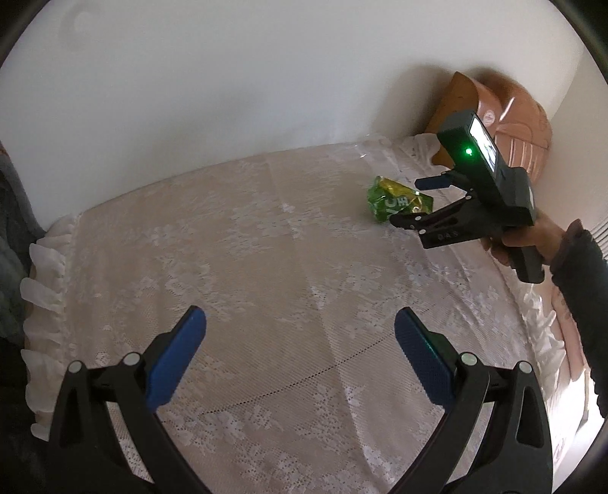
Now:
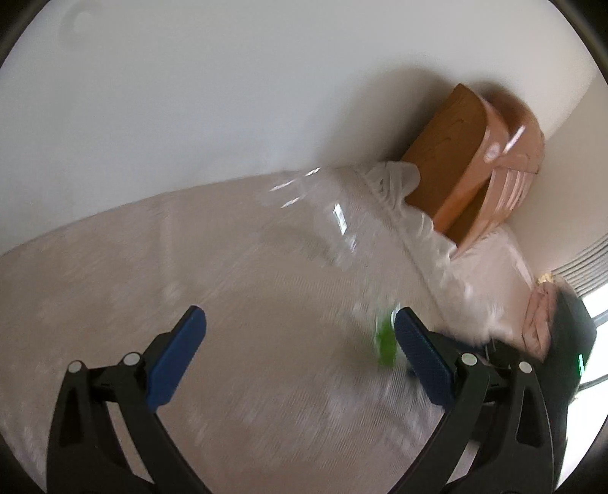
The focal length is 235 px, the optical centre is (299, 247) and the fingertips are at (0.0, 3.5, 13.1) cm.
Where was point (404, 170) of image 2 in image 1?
[428, 138]
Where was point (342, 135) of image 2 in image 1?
[383, 115]
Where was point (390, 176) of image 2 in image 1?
[419, 144]
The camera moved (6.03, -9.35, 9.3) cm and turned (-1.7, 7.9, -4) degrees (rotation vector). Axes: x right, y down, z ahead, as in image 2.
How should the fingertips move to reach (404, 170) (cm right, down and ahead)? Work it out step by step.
In image 1: (428, 138)
Lens distortion: too large to triangulate
Estimated depth ≈ 29.8 cm
Right of the camera ≈ 15.1 cm
Down from the camera ≈ -11.0 cm
Offset = (right, down, depth) - fingertips = (15.1, -11.0, 29.8) - (0.0, 3.5, 13.1) = (15.1, -14.5, 16.7) cm
If I closed now, would that point be between the fingertips? no
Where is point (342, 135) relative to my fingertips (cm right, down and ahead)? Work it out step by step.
In image 1: (383, 115)
Lens distortion: too large to triangulate
Estimated depth ≈ 25.8 cm
Right of the camera ≈ 5.3 cm
Down from the camera ≈ -13.7 cm
Offset = (right, down, depth) - fingertips = (5.3, -13.7, 25.8) - (0.0, 3.5, 13.1) = (5.3, -17.2, 12.7) cm
If I closed now, would that point be between the fingertips? no
